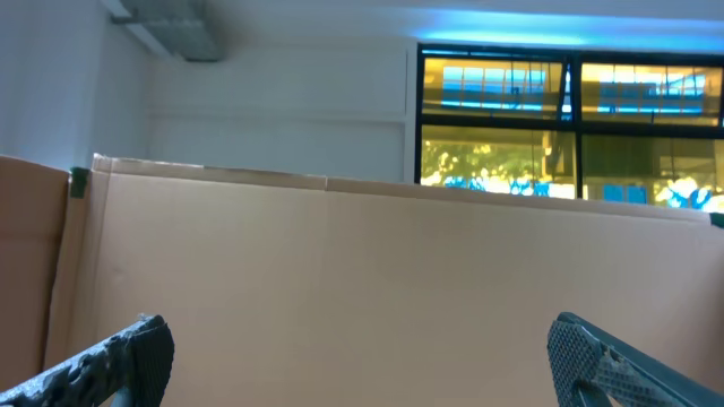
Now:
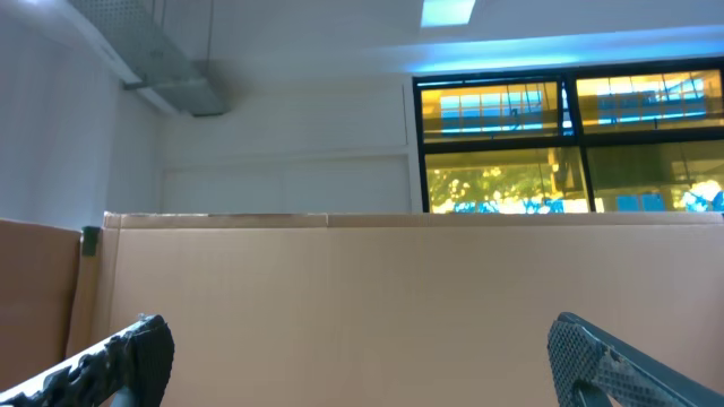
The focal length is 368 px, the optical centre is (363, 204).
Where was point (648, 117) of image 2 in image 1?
[646, 109]
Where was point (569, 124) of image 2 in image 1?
[568, 109]
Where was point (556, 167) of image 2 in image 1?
[548, 151]
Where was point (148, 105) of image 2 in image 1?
[137, 44]
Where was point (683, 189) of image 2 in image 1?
[663, 184]
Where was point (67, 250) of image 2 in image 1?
[55, 190]
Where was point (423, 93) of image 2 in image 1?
[427, 61]
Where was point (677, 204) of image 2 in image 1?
[656, 198]
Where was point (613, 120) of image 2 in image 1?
[612, 109]
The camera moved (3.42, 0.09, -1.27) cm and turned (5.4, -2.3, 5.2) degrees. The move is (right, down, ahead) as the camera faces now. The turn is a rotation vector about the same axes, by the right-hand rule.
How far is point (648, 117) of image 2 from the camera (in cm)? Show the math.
Match in image 1: (646, 109)
Lens distortion: small
With the camera's turn undone = (646, 109) rotated by (-5.4, 2.3, -5.2) degrees = (655, 117)
Shift in x = 655 - 648 = 7 px, too small to triangulate
Depth by eye ≈ 254.7 cm
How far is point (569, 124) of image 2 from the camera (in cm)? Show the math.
Match in image 1: (568, 109)
Lens distortion: small
With the camera's turn undone = (568, 109) rotated by (-5.4, 2.3, -5.2) degrees = (575, 125)
Shift in x = 575 - 569 = 6 px, too small to triangulate
Depth by eye ≈ 257.2 cm
